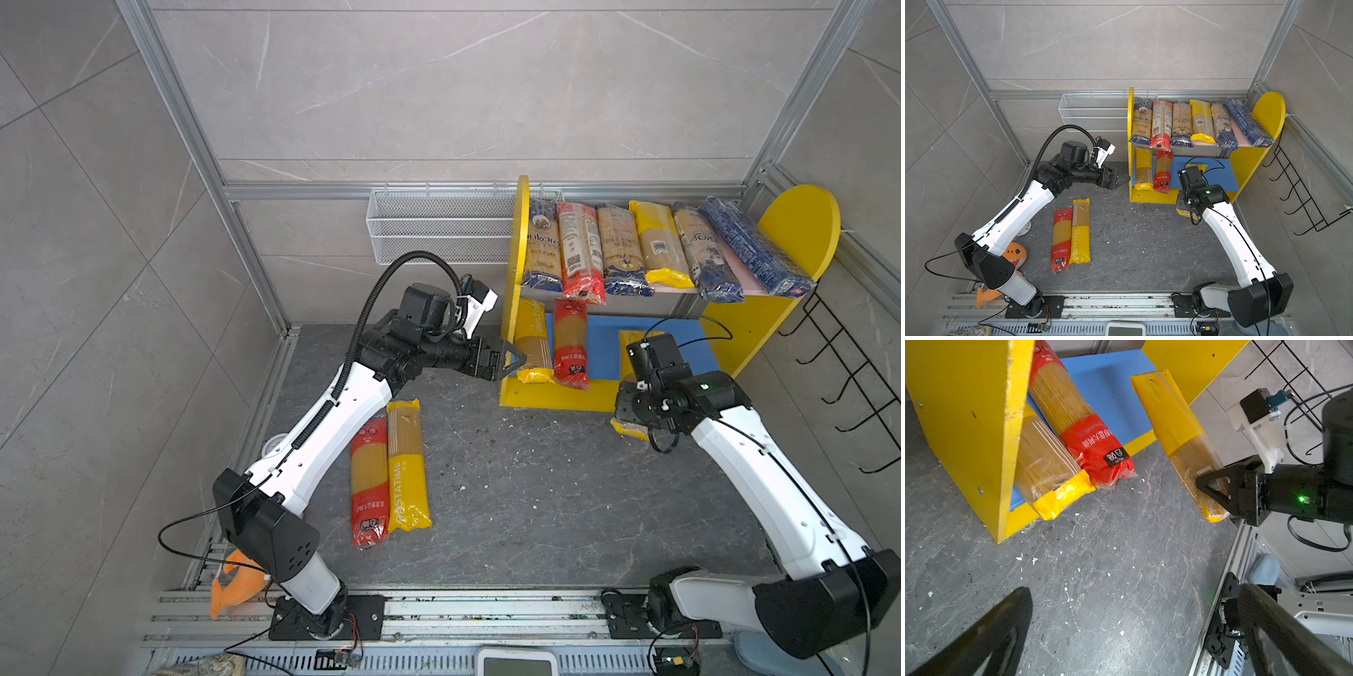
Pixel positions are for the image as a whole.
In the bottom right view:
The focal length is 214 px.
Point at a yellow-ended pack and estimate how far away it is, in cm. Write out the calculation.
Position in the image: (1172, 417)
Opposite edges: (1166, 455), (1204, 433)
Apparent size = sqrt((1204 - 1166)**2 + (455 - 433)**2) = 44 px
Actual size ~ 7.0 cm
Depth = focal length * actual size / apparent size = 214 * 7.0 / 44 = 34.0 cm
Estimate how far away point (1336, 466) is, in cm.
20.0
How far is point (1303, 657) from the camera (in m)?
0.061
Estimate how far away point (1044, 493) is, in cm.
25.9
